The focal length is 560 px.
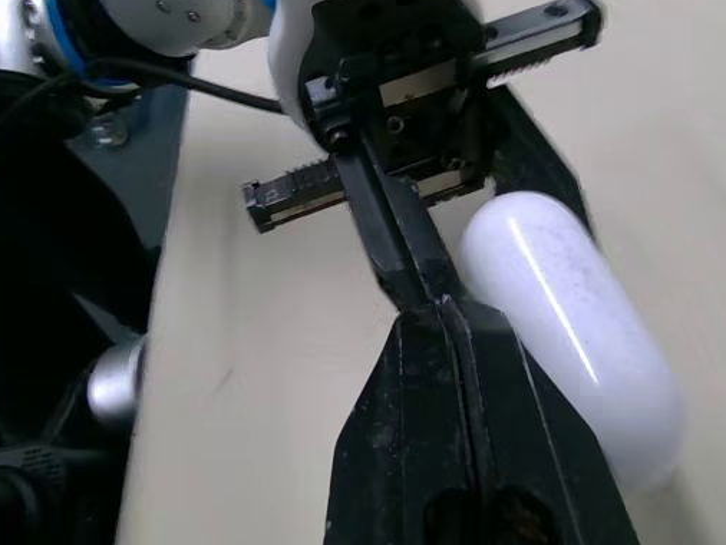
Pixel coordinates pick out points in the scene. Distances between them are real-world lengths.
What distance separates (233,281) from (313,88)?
0.523ft

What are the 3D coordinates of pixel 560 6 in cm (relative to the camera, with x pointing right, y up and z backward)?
(5.1, 6.9, -14.0)

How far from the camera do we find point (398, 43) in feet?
0.427

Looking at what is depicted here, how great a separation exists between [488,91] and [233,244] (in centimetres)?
18.6

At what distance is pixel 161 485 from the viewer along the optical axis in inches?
9.43

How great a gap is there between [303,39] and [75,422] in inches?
13.65

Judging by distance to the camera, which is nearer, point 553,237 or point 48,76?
point 553,237

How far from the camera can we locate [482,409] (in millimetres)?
65

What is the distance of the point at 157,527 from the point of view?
0.231 m

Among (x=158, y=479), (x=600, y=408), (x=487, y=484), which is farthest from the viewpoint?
(x=158, y=479)

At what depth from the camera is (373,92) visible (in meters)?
0.131

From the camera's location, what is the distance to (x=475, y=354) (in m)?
0.071

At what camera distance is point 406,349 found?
7.4cm

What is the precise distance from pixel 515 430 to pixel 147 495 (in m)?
0.220

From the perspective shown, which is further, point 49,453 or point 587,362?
point 49,453

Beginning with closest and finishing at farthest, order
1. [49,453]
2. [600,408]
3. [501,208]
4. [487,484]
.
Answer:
[487,484], [600,408], [501,208], [49,453]

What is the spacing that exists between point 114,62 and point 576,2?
21.4 centimetres

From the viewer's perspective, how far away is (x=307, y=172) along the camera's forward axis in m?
0.146

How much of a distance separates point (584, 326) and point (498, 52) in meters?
0.078

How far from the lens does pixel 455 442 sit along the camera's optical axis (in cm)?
6.3

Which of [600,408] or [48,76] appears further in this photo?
[48,76]

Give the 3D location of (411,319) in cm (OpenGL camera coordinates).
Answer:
(0.7, -0.7, -8.0)

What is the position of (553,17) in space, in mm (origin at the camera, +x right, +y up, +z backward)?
(49, 65, -138)
